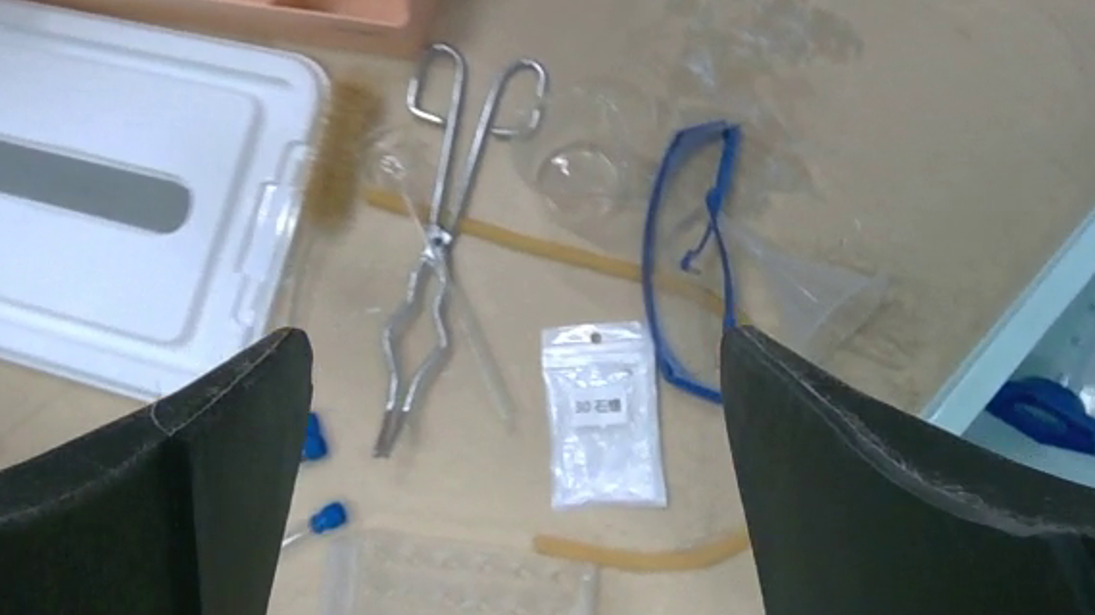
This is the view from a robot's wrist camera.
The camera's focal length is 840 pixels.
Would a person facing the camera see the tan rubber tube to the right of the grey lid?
no

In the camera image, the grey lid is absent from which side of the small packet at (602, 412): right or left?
right

